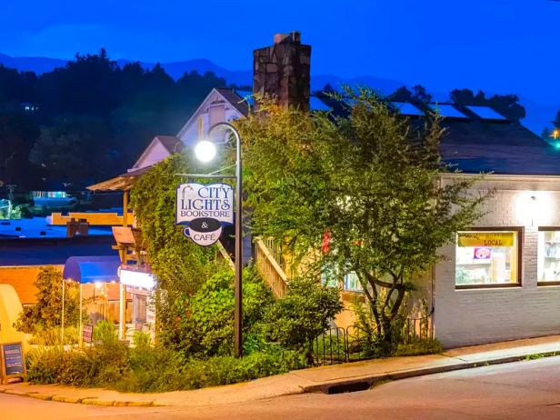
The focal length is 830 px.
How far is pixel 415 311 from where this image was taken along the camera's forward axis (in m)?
16.9

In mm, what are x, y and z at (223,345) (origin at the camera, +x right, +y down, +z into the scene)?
(-1076, 2574, 15771)

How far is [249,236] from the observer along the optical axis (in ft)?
70.4

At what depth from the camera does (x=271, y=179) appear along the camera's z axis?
17.3 metres

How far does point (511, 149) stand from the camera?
21.7m

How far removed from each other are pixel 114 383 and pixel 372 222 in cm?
576

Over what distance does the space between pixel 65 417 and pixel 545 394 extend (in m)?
7.24

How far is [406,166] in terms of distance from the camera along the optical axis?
1576 cm

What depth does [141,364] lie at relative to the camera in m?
15.4

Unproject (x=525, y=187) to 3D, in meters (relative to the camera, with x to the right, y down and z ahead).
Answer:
(5.19, -0.47, 17.58)

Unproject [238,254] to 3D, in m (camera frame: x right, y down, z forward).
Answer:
(-0.74, 0.79, 14.99)

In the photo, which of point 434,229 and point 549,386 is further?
point 434,229

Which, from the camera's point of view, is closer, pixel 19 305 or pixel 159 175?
pixel 159 175

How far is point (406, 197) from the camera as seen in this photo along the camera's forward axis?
51.4 ft

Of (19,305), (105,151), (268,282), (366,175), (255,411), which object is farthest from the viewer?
(105,151)

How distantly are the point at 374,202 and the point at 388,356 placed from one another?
3.03 meters

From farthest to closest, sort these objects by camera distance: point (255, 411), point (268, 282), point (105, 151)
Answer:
point (105, 151) > point (268, 282) > point (255, 411)

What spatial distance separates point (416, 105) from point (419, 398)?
1569 centimetres

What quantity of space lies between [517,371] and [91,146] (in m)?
66.8

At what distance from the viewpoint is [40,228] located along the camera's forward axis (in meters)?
66.0

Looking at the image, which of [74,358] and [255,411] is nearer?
[255,411]

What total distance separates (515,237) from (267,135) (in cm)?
576

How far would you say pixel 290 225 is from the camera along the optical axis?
16171 mm
